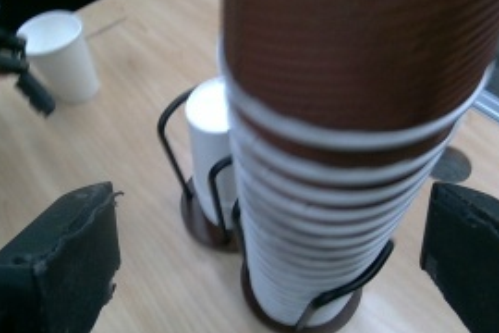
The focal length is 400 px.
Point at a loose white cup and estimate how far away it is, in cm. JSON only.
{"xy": [60, 50], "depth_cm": 45.7}
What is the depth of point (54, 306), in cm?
6.8
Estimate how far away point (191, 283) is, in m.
0.377
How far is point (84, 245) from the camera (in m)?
0.077
